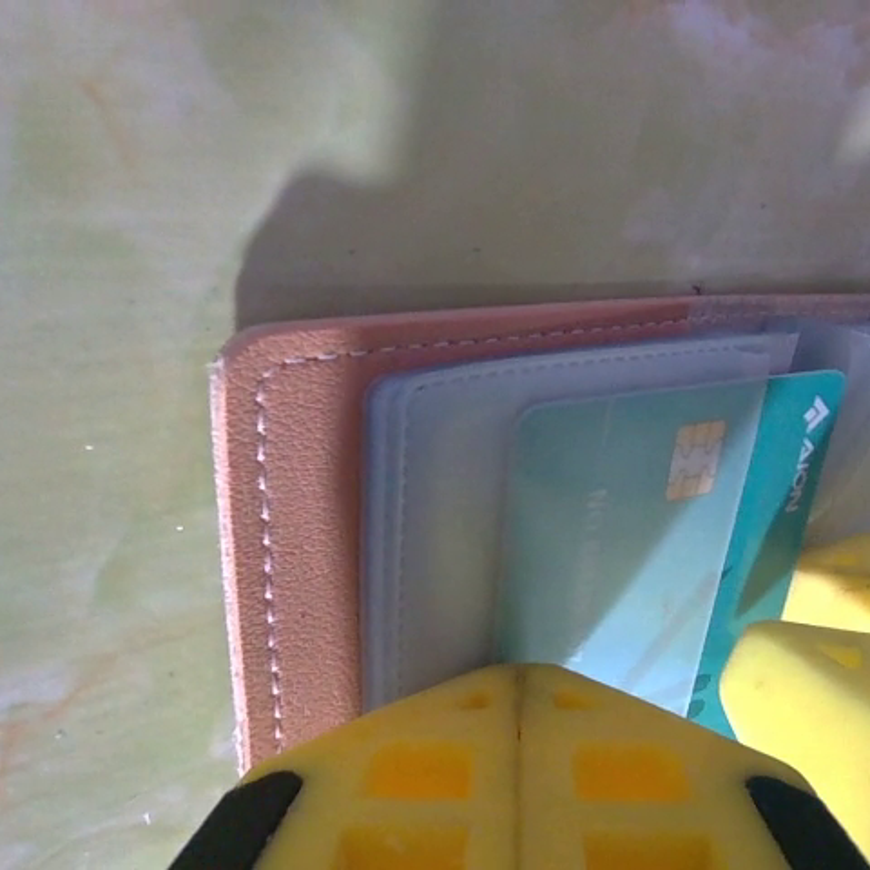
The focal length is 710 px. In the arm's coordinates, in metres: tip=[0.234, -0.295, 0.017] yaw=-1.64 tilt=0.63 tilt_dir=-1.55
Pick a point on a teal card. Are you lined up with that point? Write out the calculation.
Teal card: pixel (798, 412)
Spot straight below the gripper: (519, 657)
Error right in the picture ~ 0.045 m
Error up in the picture ~ 0.026 m
Picture right, in the arm's axes = (cos(yaw), sin(yaw)) = (cos(-1.64), sin(-1.64)) = (-0.069, -0.998)
Picture up, in the arm's axes = (-sin(yaw), cos(yaw)) = (0.998, -0.069)
Move = error right * picture right + error up * picture up = 0.045 * (-0.069, -0.998) + 0.026 * (0.998, -0.069) = (0.023, -0.047) m
New position = tip + move = (0.234, -0.295) + (0.023, -0.047) = (0.257, -0.342) m
Distance to move = sqrt(0.023**2 + (-0.047)**2) = 0.052 m
Lined up (within 0.02 m)? 0.052 >= 0.02, so no
